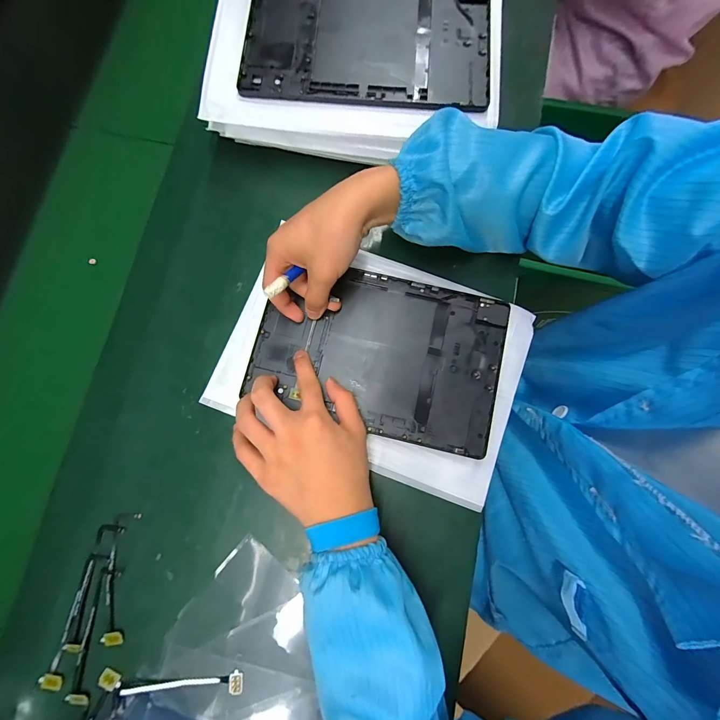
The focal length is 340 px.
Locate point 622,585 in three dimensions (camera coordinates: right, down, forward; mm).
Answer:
(171, 147, 223)

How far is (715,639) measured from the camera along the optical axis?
152 mm

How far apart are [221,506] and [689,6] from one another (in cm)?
86.2

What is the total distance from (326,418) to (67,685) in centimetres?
31.2

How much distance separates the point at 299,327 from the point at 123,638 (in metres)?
0.310

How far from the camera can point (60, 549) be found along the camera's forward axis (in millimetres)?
303

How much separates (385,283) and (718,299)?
0.816 ft

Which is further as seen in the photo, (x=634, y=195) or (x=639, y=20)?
(x=639, y=20)

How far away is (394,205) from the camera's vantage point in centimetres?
28.0

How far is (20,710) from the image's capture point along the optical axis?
276 millimetres

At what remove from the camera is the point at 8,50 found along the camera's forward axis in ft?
1.535

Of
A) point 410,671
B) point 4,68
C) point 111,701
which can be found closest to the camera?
point 410,671

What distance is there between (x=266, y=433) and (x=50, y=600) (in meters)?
0.242

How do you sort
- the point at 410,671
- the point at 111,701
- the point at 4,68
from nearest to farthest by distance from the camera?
the point at 410,671, the point at 111,701, the point at 4,68

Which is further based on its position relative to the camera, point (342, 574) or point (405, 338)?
point (405, 338)

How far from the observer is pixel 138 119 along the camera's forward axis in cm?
38.5

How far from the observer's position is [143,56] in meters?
0.387

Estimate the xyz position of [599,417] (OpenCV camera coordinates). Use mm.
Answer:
(204, 49, 290)

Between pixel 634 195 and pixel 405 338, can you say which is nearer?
pixel 634 195

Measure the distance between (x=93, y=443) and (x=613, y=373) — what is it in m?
0.470

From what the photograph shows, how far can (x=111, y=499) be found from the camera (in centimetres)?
30.9

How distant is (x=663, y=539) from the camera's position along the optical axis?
200 mm

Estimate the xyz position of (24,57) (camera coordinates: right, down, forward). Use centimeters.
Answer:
(-47.1, -42.5, 47.9)
